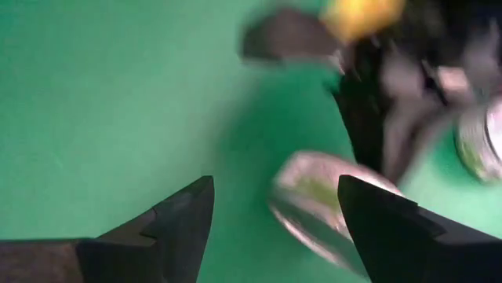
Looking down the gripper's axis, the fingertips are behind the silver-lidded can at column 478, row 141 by 14 cm.
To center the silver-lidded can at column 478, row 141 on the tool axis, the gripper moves 21 cm right and 3 cm down.
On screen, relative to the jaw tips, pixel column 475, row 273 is lower.
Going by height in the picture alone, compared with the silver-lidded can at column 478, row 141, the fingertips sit lower.
